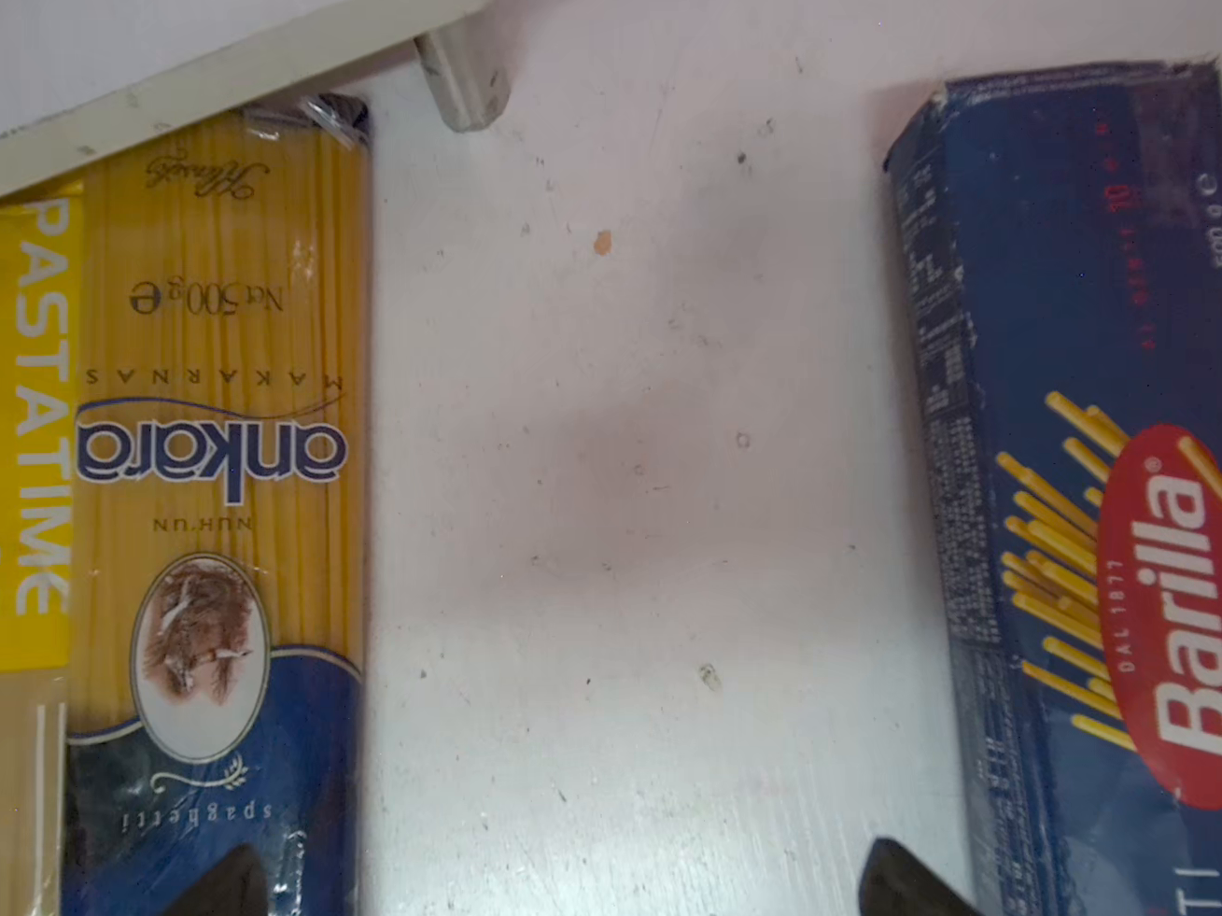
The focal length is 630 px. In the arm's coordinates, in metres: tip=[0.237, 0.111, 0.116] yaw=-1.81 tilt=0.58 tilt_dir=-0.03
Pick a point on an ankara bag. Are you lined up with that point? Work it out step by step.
Ankara bag: at (217, 542)
Going straight down, the gripper lands at: (591, 720)
Gap right in the picture: about -0.110 m
Gap up in the picture: about 0.053 m
Picture right, in the arm's axes = (cos(yaw), sin(yaw)) = (cos(-1.81), sin(-1.81)) = (-0.237, -0.972)
Picture up, in the arm's axes = (-sin(yaw), cos(yaw)) = (0.972, -0.237)
Move = gap right * picture right + gap up * picture up = -0.110 * (-0.237, -0.972) + 0.053 * (0.972, -0.237) = (0.078, 0.094) m
Target = tip + move = (0.237, 0.111) + (0.078, 0.094) = (0.315, 0.205) m
Distance to move = sqrt(0.078^2 + 0.094^2) = 0.122 m
Lined up (within 0.02 m)? 0.122 >= 0.02, so no
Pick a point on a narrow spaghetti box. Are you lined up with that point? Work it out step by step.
Narrow spaghetti box: at (1099, 542)
Going straight down, the gripper lands at: (591, 720)
Gap right in the picture: about 0.126 m
Gap up in the picture: about 0.049 m
Picture right, in the arm's axes = (cos(yaw), sin(yaw)) = (cos(-1.81), sin(-1.81)) = (-0.237, -0.972)
Picture up, in the arm's axes = (-sin(yaw), cos(yaw)) = (0.972, -0.237)
Move = gap right * picture right + gap up * picture up = 0.126 * (-0.237, -0.972) + 0.049 * (0.972, -0.237) = (0.018, -0.134) m
Target = tip + move = (0.237, 0.111) + (0.018, -0.134) = (0.255, -0.023) m
Distance to move = sqrt(0.018^2 + (-0.134)^2) = 0.135 m
Lined up (within 0.02 m)? 0.135 >= 0.02, so no
